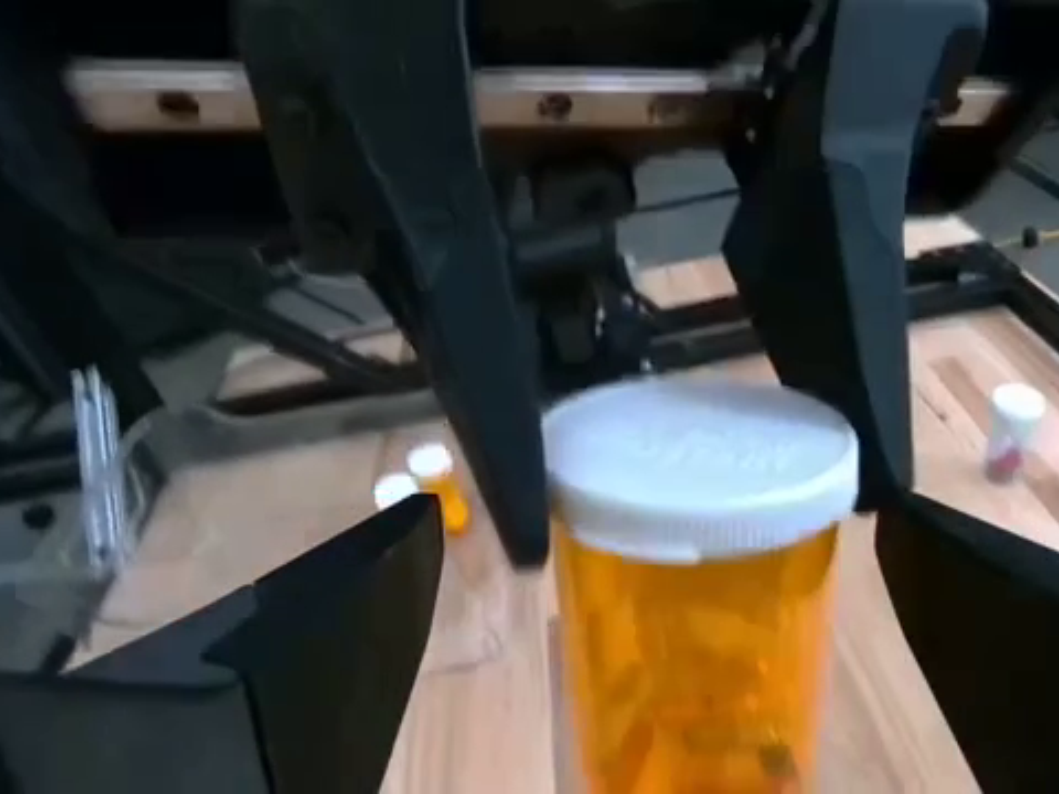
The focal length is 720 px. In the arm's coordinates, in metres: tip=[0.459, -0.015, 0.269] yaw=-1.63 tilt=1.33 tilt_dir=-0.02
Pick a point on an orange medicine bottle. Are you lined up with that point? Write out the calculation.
Orange medicine bottle: pixel (702, 466)
Where the gripper would land if lowered vertically: (671, 517)
Error right in the image ≈ 0.005 m
Error up in the image ≈ -0.012 m (as if seen from straight overhead; perspective puts the point's pixel above the landing spot)
Image right, in the arm's axes = (cos(yaw), sin(yaw)) = (cos(-1.63), sin(-1.63)) = (-0.059, -0.998)
Image up, in the arm's axes = (-sin(yaw), cos(yaw)) = (0.998, -0.059)
Move = error right × image right + error up × image up = 0.005 × (-0.059, -0.998) + (-0.012) × (0.998, -0.059) = (-0.012, -0.004) m
New position = tip + move = (0.459, -0.015) + (-0.012, -0.004) = (0.447, -0.019) m
Distance to move = √((-0.012)² + (-0.004)²) = 0.013 m
Lined up (within 0.02 m)? 0.013 < 0.02, so yes
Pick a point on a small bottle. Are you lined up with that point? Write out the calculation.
Small bottle: pixel (433, 464)
Where the gripper would land if lowered vertically: (671, 517)
Error right in the image ≈ -0.154 m
Error up in the image ≈ 0.281 m
Image right, in the arm's axes = (cos(yaw), sin(yaw)) = (cos(-1.63), sin(-1.63)) = (-0.059, -0.998)
Image up, in the arm's axes = (-sin(yaw), cos(yaw)) = (0.998, -0.059)
Move = error right × image right + error up × image up = -0.154 × (-0.059, -0.998) + 0.281 × (0.998, -0.059) = (0.290, 0.137) m
New position = tip + move = (0.459, -0.015) + (0.290, 0.137) = (0.749, 0.122) m
Distance to move = √(0.290² + 0.137²) = 0.321 m
Lined up (within 0.02 m)? 0.321 ≥ 0.02, so no
